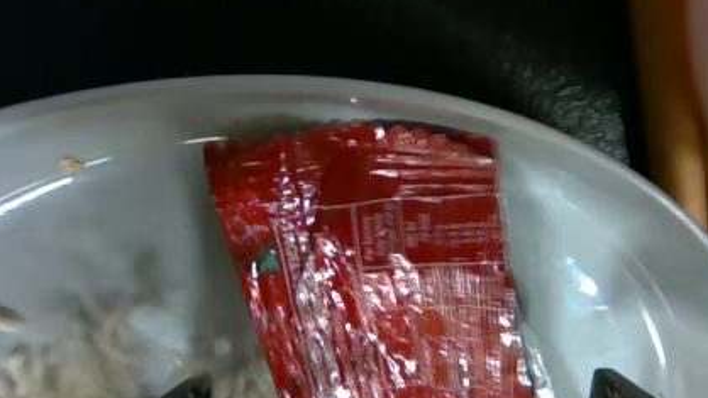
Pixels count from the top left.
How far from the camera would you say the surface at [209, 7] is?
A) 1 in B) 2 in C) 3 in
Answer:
C)
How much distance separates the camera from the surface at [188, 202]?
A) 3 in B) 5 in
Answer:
A)
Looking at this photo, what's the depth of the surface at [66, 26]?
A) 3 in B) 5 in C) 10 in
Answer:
A)
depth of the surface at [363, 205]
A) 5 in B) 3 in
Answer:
B)
